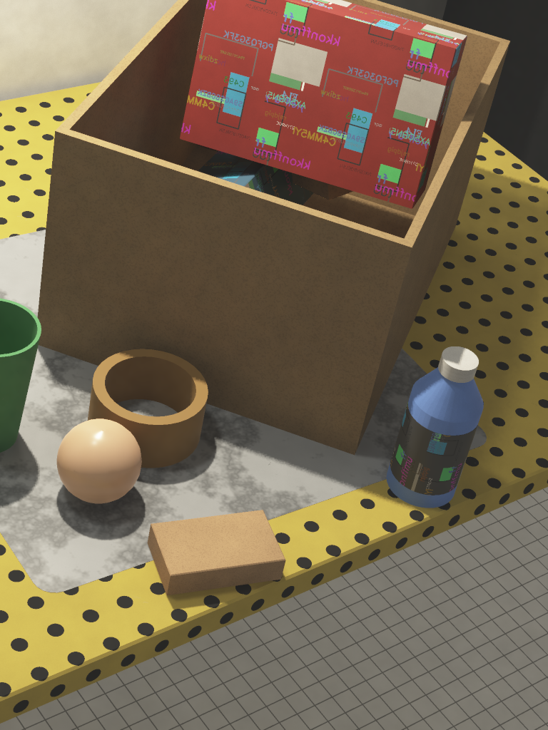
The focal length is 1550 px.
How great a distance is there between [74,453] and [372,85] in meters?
0.426

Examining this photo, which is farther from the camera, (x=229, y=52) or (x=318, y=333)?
(x=229, y=52)

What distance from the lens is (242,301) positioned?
4.183ft

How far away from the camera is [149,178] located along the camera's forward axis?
123.4 centimetres

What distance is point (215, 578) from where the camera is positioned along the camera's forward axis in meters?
1.176

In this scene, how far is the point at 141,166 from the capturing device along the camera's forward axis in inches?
48.41

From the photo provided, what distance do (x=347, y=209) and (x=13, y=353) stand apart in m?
0.541

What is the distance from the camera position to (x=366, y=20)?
134.9 centimetres

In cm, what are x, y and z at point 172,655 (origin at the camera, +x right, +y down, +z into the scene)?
(-14.5, 41.4, 220.7)

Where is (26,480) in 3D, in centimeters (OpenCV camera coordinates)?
(-19.9, 9.2, 124.0)

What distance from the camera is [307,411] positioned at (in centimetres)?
132.0

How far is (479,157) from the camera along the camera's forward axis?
1.760 metres

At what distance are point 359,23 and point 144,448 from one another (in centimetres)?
41.3

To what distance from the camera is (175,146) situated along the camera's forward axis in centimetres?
158.6

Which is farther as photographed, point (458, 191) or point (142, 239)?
point (458, 191)

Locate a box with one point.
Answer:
[324,92]

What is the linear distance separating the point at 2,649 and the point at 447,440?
389 mm

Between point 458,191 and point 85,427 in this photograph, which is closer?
point 85,427
